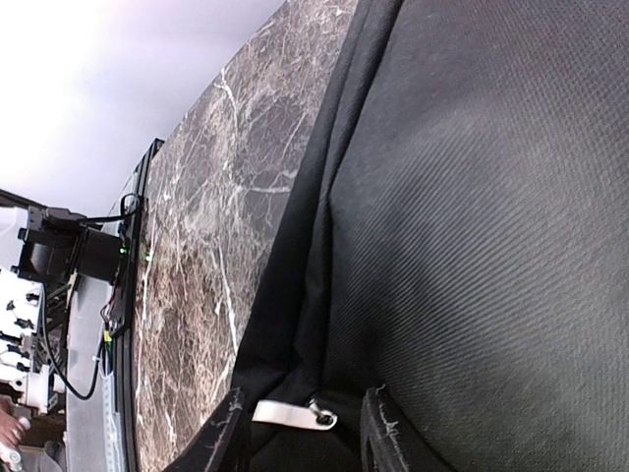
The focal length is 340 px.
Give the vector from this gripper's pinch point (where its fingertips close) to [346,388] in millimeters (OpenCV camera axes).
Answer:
(15, 3, 20)

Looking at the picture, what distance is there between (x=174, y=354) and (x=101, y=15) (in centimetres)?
42.6

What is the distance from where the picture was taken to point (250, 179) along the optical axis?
0.24 meters

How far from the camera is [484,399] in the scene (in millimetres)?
75

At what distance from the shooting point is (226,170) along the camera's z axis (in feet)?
0.91

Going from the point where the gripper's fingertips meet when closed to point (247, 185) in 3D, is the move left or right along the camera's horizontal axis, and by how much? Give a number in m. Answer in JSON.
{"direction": "left", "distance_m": 0.043}

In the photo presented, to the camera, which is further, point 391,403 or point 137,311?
point 137,311

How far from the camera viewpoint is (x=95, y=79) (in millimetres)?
398

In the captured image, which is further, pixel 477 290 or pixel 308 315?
pixel 308 315

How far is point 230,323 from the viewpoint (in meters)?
0.21

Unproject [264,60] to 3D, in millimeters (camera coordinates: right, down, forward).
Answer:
(-40, -173, 300)

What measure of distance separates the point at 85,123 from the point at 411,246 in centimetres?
56.9

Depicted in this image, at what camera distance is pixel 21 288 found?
2.60m

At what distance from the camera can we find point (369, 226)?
0.383 ft

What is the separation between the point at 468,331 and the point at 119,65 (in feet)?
1.70

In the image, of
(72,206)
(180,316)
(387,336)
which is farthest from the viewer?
(72,206)

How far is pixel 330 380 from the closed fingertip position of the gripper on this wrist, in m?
0.03

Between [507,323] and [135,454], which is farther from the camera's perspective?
[135,454]

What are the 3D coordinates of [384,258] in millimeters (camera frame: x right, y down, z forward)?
(26, 7, 109)

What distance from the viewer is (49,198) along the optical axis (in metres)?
0.56

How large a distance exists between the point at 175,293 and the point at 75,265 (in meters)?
0.18

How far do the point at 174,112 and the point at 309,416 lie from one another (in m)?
0.50

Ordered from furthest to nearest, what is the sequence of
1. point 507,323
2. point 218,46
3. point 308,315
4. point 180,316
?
point 218,46, point 180,316, point 308,315, point 507,323

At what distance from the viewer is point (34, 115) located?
1.341 feet

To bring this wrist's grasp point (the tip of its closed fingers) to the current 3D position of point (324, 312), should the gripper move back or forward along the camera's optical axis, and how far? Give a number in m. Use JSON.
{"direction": "forward", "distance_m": 0.035}

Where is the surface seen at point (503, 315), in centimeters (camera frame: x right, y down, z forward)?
(5.0, 2.0, 7.4)
